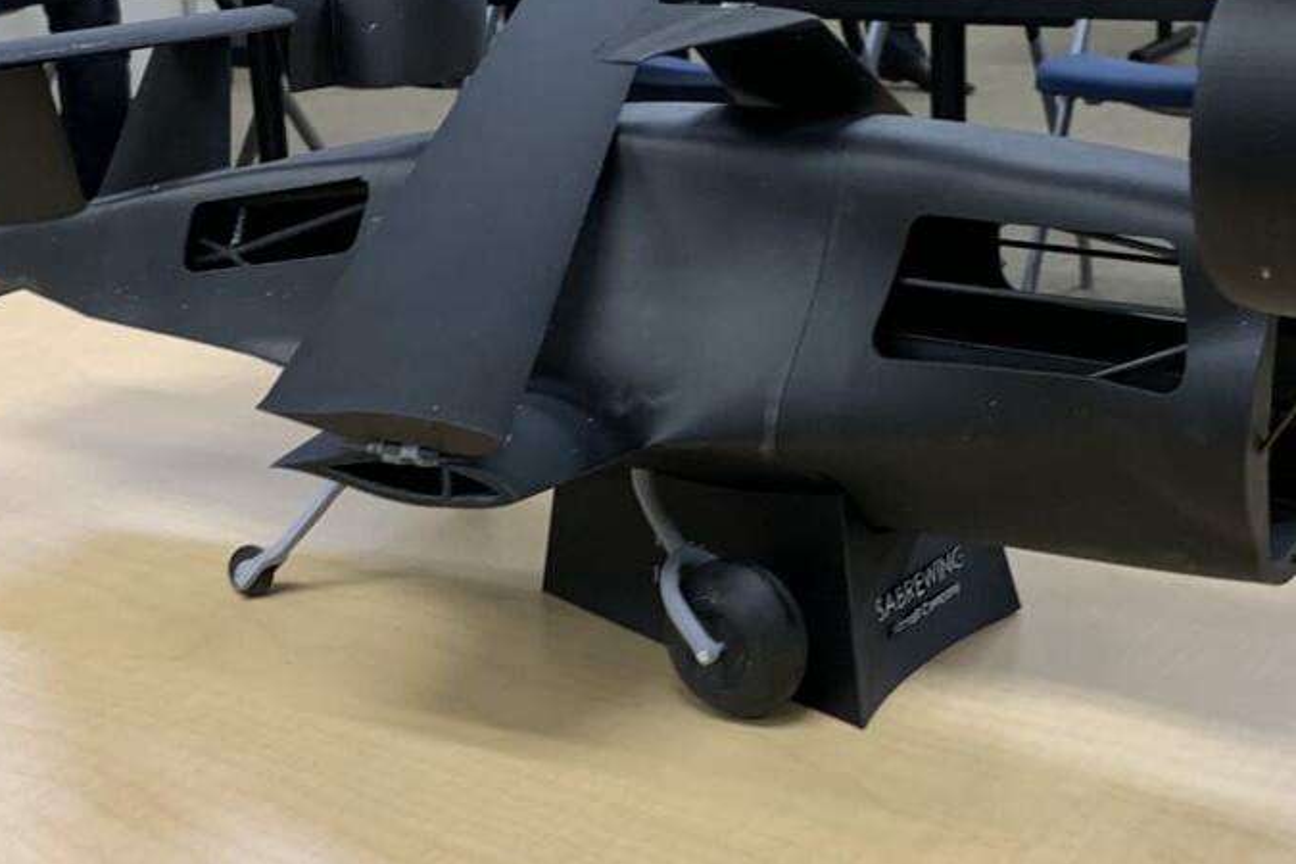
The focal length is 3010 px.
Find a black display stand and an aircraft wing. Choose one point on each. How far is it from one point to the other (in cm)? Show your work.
Black display stand: pixel (809, 555), depth ≈ 207.8 cm
Aircraft wing: pixel (477, 231), depth ≈ 206.6 cm
Offset across the image ≈ 32.0 cm
Depth offset = 207.8 − 206.6 = 1.2 cm
Total distance = √(offset across the image² + depth offset²) = √(32.0² + 1.2²) = 32.0 cm
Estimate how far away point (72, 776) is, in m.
2.052
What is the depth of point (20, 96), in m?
2.206
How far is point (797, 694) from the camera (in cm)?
209.1
